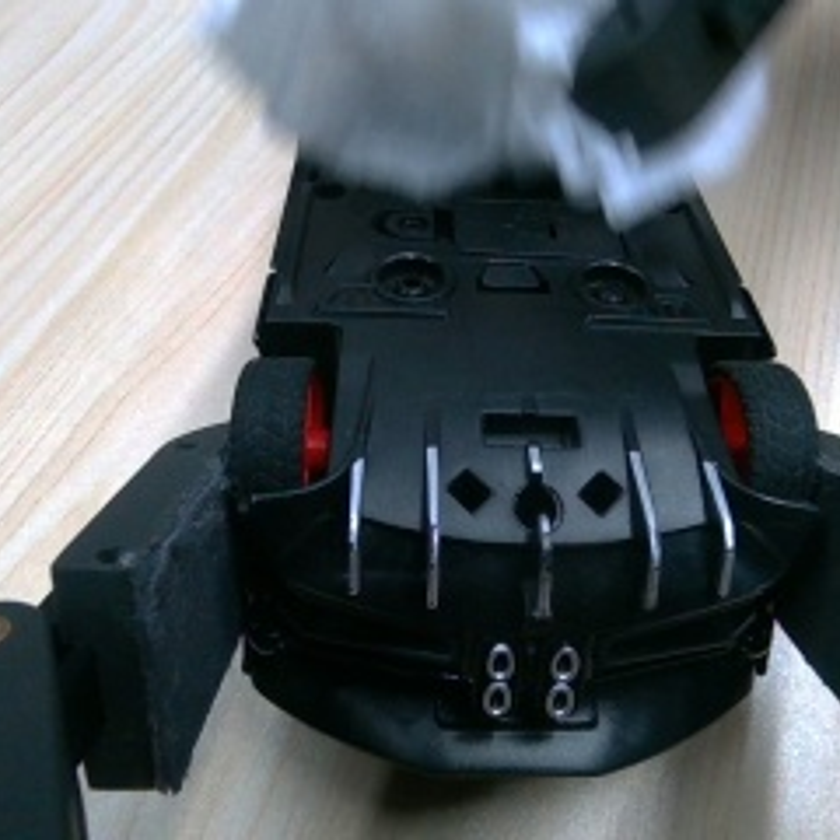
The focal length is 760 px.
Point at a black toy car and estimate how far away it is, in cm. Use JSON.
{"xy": [519, 404], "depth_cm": 7.8}
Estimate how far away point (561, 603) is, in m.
0.071
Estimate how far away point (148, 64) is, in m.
0.210
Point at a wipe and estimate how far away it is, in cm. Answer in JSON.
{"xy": [411, 89], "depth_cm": 10.7}
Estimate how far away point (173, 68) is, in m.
0.208
